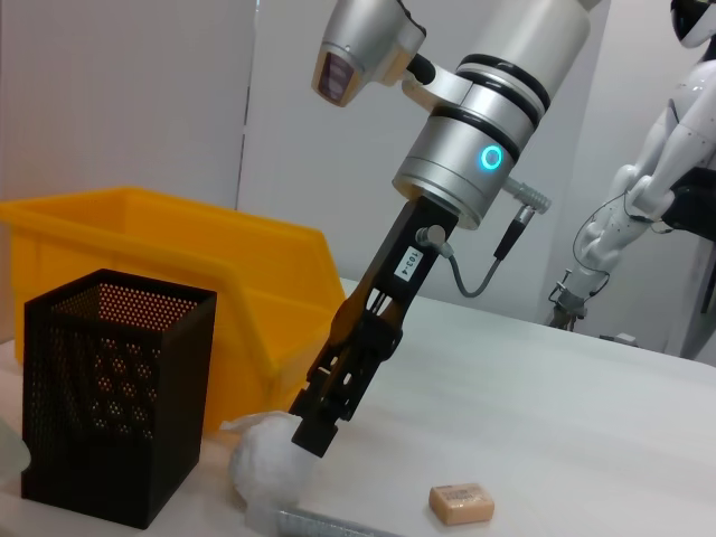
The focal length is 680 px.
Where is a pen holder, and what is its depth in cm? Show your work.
Pixel: (112, 392)
Opposite edges: (22, 387), (204, 408)
Size in pixels = √((204 - 22)² + (408 - 387)²) = 183 px
True size ≈ 9.9 cm
Distance from the camera = focal length · true size / size in pixels = 680 · 9.9 / 183 = 36.8 cm
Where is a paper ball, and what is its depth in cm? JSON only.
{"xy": [266, 467], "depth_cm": 36.6}
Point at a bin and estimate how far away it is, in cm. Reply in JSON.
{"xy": [168, 257], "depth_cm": 42.1}
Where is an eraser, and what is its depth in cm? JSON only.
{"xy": [460, 502], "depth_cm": 39.2}
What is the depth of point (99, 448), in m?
0.345
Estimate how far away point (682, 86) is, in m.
1.917
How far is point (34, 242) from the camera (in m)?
0.458
